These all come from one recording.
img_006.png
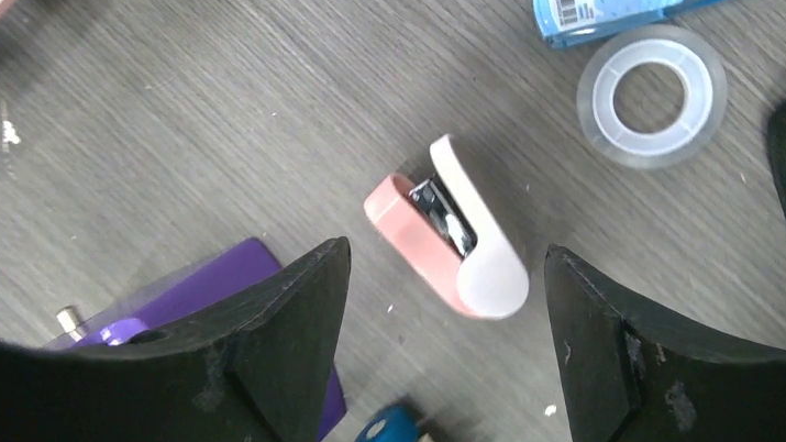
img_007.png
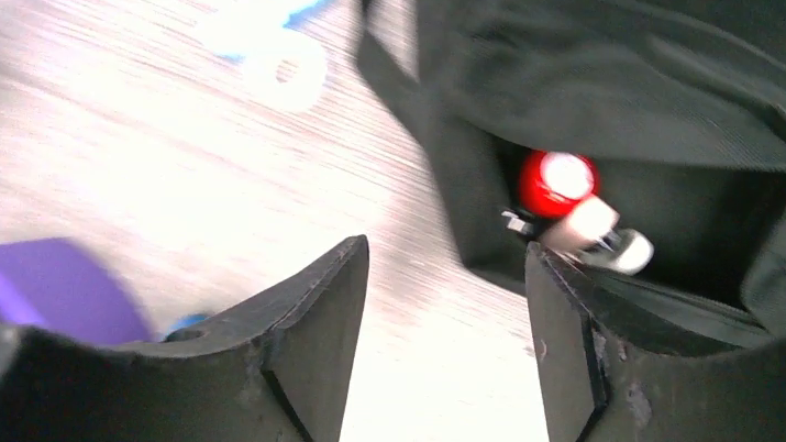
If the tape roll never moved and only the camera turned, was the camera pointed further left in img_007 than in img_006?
No
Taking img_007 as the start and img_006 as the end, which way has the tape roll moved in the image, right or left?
Right
